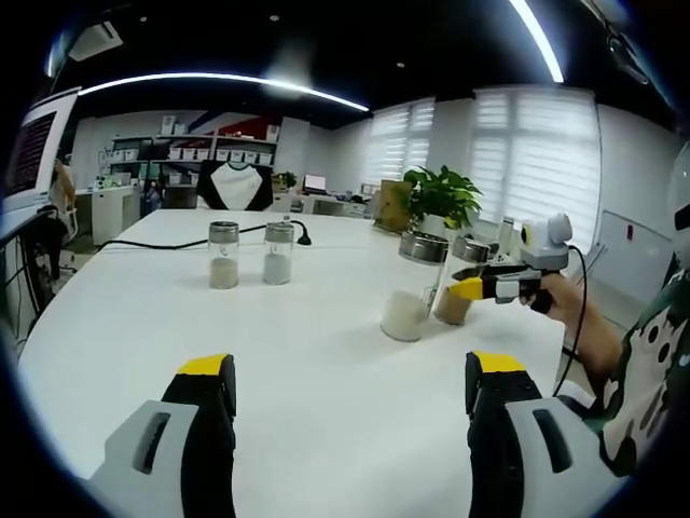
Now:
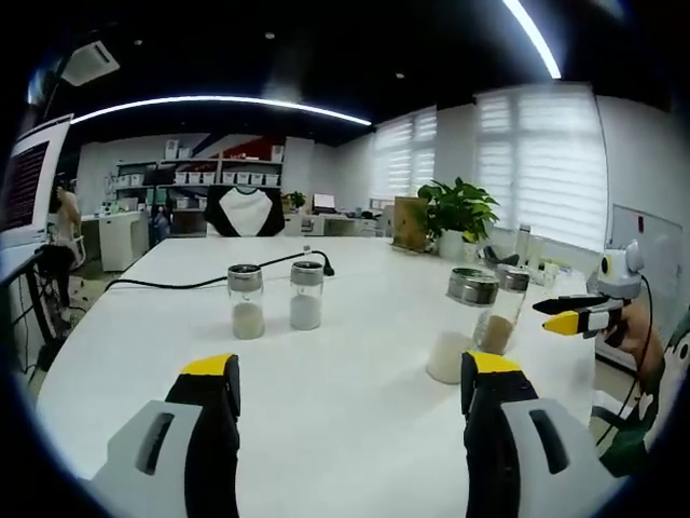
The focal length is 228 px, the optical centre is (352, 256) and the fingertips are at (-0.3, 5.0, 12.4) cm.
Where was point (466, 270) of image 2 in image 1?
[419, 233]
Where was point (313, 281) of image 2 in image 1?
[285, 239]
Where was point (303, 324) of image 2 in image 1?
[274, 279]
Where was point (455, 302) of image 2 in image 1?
[405, 260]
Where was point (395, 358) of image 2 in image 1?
[353, 314]
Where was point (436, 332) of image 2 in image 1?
[389, 291]
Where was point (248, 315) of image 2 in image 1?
[224, 267]
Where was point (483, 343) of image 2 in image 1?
[440, 311]
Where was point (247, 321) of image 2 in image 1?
[222, 271]
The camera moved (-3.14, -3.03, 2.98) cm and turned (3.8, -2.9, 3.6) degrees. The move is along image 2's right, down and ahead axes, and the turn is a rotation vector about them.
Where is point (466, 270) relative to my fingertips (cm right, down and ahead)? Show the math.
Same point in image 1: (419, 233)
Lens distortion: too large to triangulate
Depth by eye ≈ 22.4 cm
Right of the camera ≈ 12.3 cm
Down from the camera ≈ 1.5 cm
Offset = (right, down, depth) − fingertips = (12.3, 1.5, 22.4) − (-0.3, 5.0, 12.4) = (12.6, -3.5, 10.0) cm
If I closed now, would that point be between the fingertips? no
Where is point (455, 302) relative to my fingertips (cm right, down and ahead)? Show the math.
Same point in image 1: (405, 260)
Lens distortion: too large to triangulate
Depth by eye ≈ 20.2 cm
Right of the camera ≈ 10.0 cm
Down from the camera ≈ 4.5 cm
Offset = (right, down, depth) − fingertips = (10.0, 4.5, 20.2) − (-0.3, 5.0, 12.4) = (10.3, -0.5, 7.8) cm
If I closed now, would that point be between the fingertips? no
